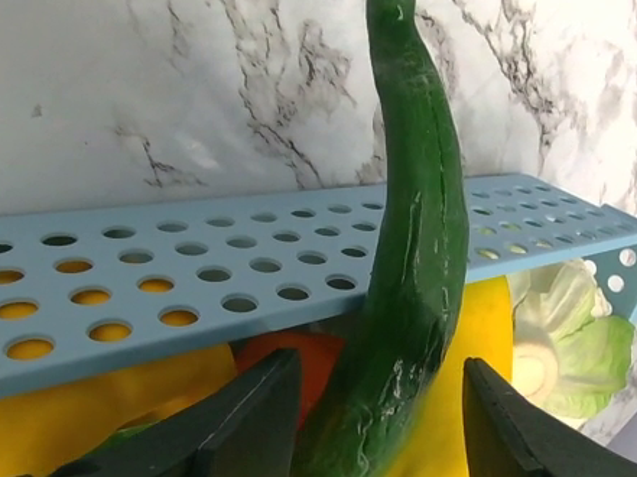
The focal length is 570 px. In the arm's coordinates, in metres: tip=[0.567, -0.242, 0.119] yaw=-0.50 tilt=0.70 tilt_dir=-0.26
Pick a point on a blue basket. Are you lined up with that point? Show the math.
Blue basket: pixel (200, 273)
Spot straight below the gripper: (376, 370)
Offset right in the picture ≈ -0.025 m
Offset up in the picture ≈ 0.019 m
Picture right, in the arm's axes = (cos(yaw), sin(yaw)) = (cos(-0.50), sin(-0.50)) = (0.878, -0.479)
Picture up, in the arm's axes = (-sin(yaw), cos(yaw)) = (0.479, 0.878)
Move = offset right × picture right + offset up × picture up = -0.025 × (0.878, -0.479) + 0.019 × (0.479, 0.878) = (-0.013, 0.029) m
Goal = tip + move = (0.567, -0.242) + (-0.013, 0.029) = (0.554, -0.213) m
Length of the move = √((-0.013)² + 0.029²) = 0.032 m
Lined up (within 0.02 m)? 0.032 ≥ 0.02, so no
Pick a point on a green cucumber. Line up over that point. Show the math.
Green cucumber: pixel (357, 428)
Spot straight below the gripper: (376, 370)
Offset right in the picture ≈ -0.015 m
Offset up in the picture ≈ 0.000 m
Picture right, in the arm's axes = (cos(yaw), sin(yaw)) = (cos(-0.50), sin(-0.50)) = (0.878, -0.479)
Picture up, in the arm's axes = (-sin(yaw), cos(yaw)) = (0.479, 0.878)
Move = offset right × picture right + offset up × picture up = -0.015 × (0.878, -0.479) + 0.000 × (0.479, 0.878) = (-0.013, 0.007) m
Goal = tip + move = (0.567, -0.242) + (-0.013, 0.007) = (0.554, -0.235) m
Length of the move = √((-0.013)² + 0.007²) = 0.015 m
Lined up to begin with (within 0.02 m)? 0.015 < 0.02, so yes
